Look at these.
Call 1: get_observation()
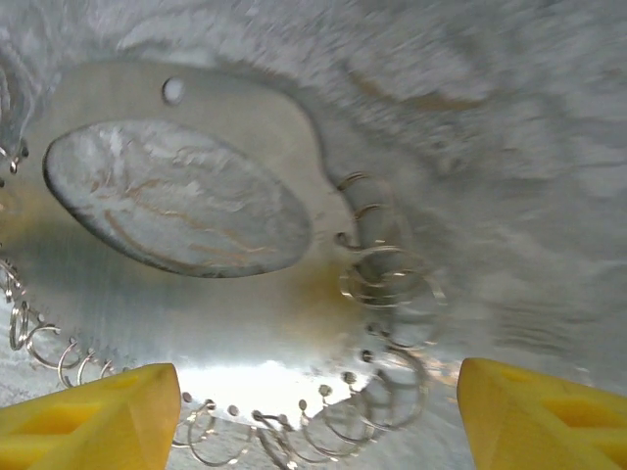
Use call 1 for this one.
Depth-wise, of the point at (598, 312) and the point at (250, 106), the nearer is the point at (598, 312).
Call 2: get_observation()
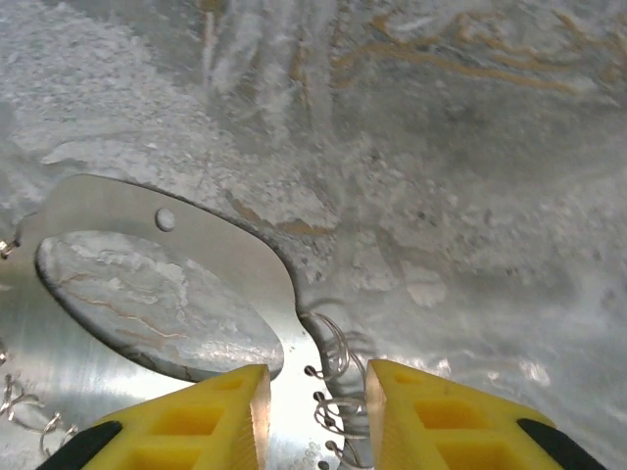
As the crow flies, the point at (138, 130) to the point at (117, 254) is 2 inches.
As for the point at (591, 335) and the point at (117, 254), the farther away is the point at (117, 254).
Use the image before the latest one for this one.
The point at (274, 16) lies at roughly 4 inches from the camera.
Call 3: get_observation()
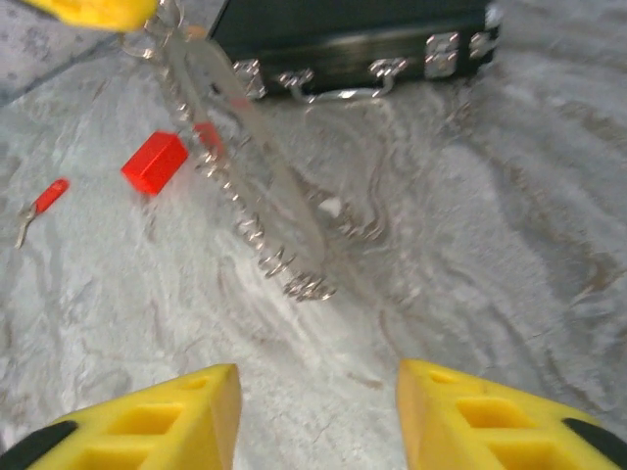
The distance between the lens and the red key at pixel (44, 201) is 16 inches.
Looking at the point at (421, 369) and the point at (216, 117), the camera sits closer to the point at (421, 369).
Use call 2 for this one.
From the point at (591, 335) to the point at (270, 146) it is 4 inches.
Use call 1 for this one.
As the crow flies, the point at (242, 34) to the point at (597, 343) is 5 inches.
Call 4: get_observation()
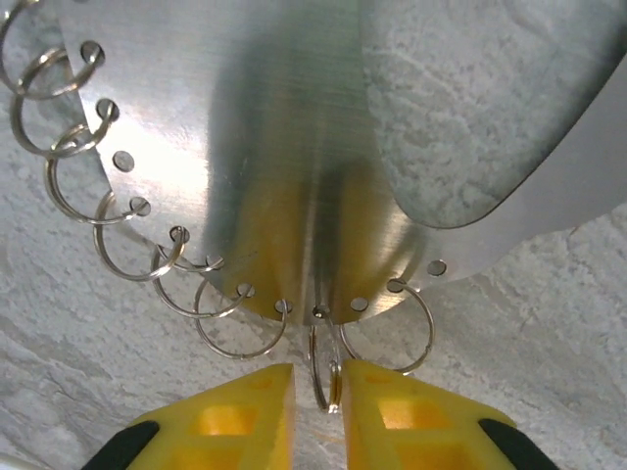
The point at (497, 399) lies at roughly 4 inches from the camera.
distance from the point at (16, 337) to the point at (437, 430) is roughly 4 inches
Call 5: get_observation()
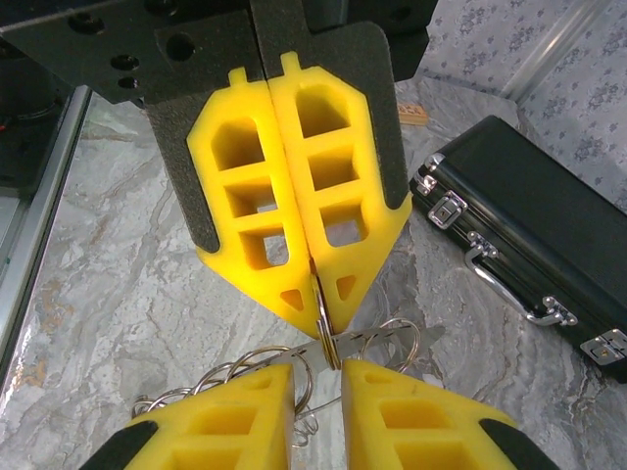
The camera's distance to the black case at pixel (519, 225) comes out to 15 inches.
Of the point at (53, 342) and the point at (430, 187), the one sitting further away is the point at (430, 187).
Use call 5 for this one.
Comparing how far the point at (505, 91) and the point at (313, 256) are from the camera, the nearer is the point at (313, 256).
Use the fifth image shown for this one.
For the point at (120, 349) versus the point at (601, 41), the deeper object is the point at (601, 41).
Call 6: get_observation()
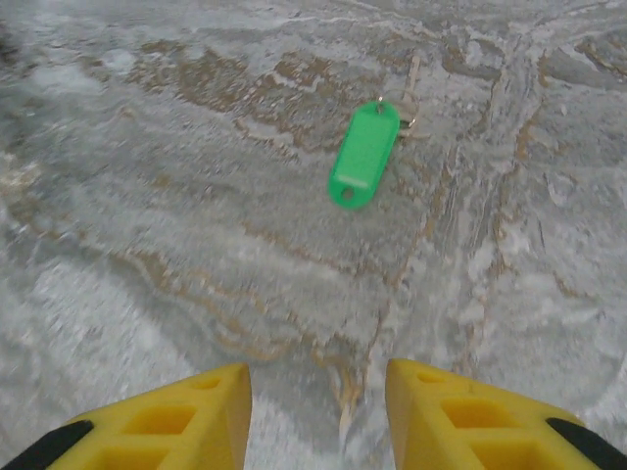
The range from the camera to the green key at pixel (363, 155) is 6 inches.
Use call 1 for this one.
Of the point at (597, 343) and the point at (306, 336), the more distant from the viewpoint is the point at (306, 336).
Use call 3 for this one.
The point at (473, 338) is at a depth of 10 inches.
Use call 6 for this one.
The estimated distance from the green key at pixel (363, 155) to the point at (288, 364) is 4 inches.
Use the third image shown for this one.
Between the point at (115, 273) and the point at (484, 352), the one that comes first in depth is the point at (484, 352).
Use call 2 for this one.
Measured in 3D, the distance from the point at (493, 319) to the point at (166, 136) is 5 inches.
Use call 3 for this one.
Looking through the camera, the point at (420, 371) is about 3 inches away.
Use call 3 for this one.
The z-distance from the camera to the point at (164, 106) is 19 inches.
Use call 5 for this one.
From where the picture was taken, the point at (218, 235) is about 3 inches away.
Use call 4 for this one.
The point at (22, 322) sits 4 inches from the camera.
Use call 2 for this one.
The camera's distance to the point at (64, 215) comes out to 6 inches.
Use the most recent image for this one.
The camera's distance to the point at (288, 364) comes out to 7 inches.
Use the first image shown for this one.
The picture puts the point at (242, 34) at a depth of 5 inches.
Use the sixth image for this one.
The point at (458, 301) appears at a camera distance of 6 inches.
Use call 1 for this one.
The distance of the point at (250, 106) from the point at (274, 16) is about 1 inch.
